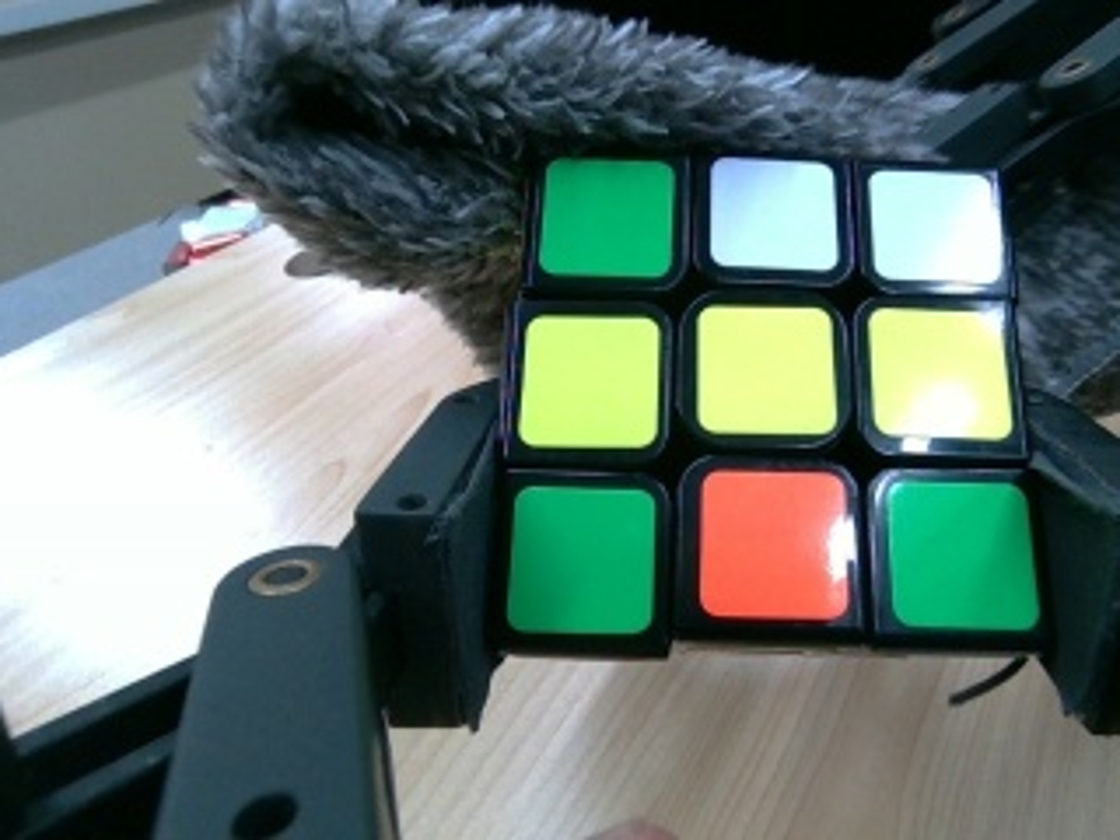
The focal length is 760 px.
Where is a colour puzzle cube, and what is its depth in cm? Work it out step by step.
Pixel: (764, 435)
Edge pixels: (504, 409), (1019, 399)
Size in pixels = sqrt((1019 - 504)^2 + (409 - 399)^2) = 515 px
Actual size ≈ 5.9 cm
Distance = focal length * actual size / size in pixels = 760 * 5.9 / 515 = 8.7 cm
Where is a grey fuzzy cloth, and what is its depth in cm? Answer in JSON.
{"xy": [386, 110], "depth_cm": 10.4}
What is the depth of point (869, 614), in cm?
8.0
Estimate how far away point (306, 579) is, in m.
0.070
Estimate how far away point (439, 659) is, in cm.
7.3
